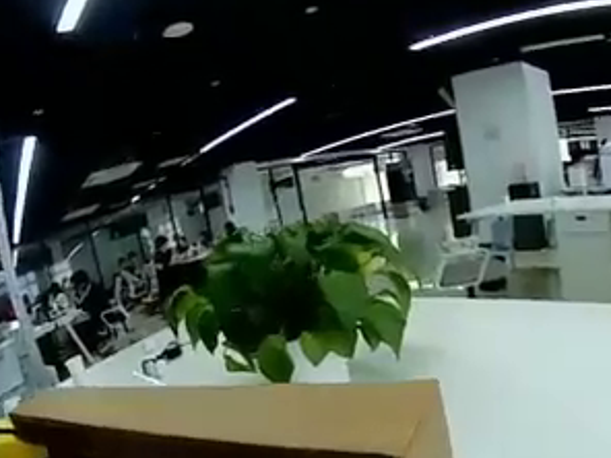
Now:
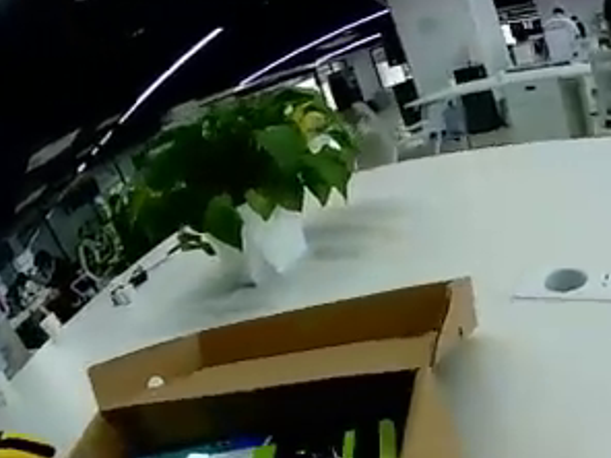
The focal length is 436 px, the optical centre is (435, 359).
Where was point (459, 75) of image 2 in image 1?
[513, 190]
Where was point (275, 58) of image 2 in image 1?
[339, 138]
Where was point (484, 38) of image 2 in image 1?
[542, 153]
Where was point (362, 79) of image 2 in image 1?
[418, 175]
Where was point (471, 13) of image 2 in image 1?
[533, 126]
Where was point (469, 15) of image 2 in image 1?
[531, 128]
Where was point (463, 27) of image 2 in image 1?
[523, 140]
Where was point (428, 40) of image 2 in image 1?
[488, 148]
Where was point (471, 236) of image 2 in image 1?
[515, 421]
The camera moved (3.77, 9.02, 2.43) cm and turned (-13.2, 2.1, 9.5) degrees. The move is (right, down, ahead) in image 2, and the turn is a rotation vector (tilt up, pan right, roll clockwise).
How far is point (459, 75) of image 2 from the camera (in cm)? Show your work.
Same point in image 1: (513, 190)
Lens distortion: too large to triangulate
Depth ~ 426.5 cm
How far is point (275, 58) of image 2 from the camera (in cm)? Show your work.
Same point in image 1: (339, 138)
Lens distortion: too large to triangulate
Depth ~ 469.5 cm
